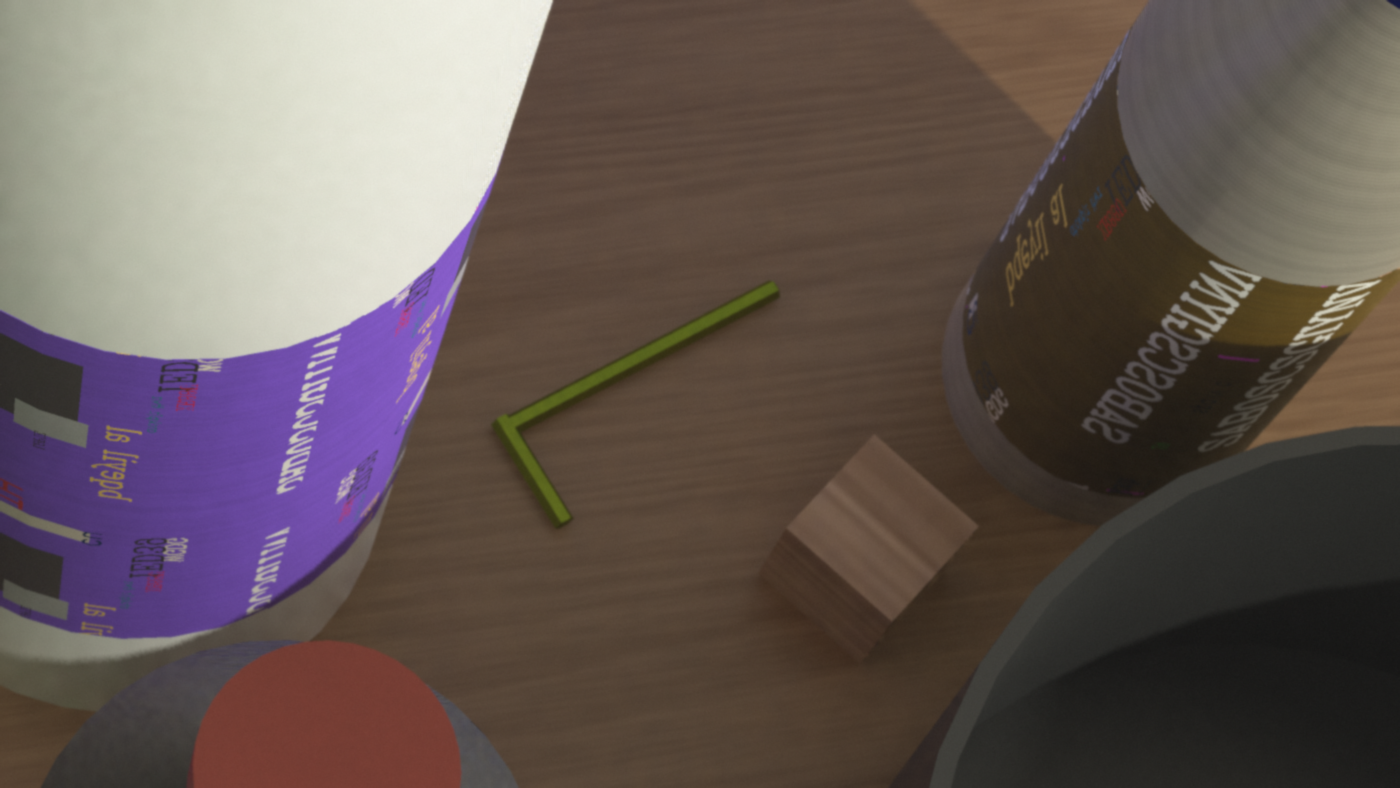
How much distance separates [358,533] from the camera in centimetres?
59.4

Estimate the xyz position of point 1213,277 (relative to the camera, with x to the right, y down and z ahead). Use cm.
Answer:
(7.7, -1.7, 57.1)

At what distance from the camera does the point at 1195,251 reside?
56.7cm

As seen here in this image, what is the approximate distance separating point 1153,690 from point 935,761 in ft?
0.384

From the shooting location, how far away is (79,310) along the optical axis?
0.467 m

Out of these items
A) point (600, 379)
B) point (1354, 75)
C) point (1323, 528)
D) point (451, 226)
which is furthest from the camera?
point (600, 379)

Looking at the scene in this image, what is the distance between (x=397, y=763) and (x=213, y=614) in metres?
0.157

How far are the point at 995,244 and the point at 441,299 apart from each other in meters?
0.156

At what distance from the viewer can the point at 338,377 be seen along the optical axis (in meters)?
0.503

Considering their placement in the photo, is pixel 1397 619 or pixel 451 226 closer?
pixel 451 226

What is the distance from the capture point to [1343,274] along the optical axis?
563mm

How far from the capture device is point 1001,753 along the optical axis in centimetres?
63.9

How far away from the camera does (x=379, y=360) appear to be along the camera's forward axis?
508mm

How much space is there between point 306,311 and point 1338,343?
0.650ft

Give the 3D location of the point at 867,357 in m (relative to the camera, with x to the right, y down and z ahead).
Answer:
(0.029, -0.006, 0.668)

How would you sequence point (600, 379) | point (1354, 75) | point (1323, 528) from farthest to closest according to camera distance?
point (600, 379) → point (1323, 528) → point (1354, 75)

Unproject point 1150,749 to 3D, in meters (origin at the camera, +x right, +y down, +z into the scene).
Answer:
(0.076, 0.060, 0.644)

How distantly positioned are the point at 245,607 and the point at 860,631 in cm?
11.1

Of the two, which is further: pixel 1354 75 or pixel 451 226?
pixel 1354 75

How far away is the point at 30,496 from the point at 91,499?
0.010 meters

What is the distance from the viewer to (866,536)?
24.83 inches

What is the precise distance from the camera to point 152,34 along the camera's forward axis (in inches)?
15.85
